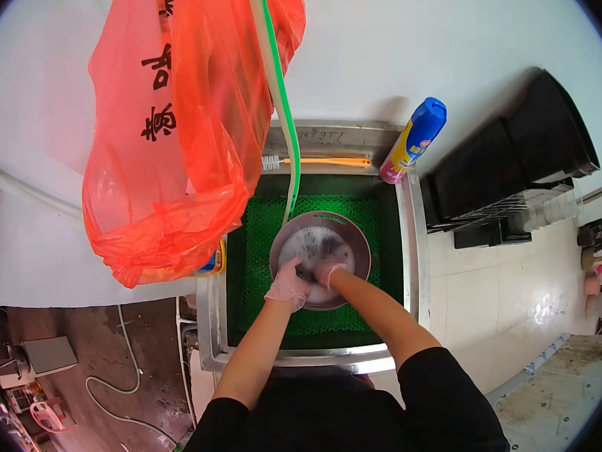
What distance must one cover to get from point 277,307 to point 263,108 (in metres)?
0.33

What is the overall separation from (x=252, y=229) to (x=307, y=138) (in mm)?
384

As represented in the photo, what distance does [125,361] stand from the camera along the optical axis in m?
1.08

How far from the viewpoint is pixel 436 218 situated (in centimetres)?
76.5

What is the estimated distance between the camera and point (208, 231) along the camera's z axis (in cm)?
12.8

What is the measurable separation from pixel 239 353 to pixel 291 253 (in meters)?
0.33

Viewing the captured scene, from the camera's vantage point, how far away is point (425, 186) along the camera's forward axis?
798 millimetres

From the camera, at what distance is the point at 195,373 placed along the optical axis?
3.539 feet

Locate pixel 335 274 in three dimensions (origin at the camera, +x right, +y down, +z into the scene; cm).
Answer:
(7.6, 10.8, 50.4)

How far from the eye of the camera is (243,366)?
1.031 feet

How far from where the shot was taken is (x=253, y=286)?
0.74 m

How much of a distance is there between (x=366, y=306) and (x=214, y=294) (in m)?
0.35

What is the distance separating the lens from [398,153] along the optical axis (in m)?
0.49

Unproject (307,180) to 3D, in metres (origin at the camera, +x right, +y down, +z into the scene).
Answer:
(0.019, -0.139, 0.706)

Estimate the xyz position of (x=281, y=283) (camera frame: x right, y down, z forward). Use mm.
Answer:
(-38, 112, 445)

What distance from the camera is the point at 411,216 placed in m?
0.57
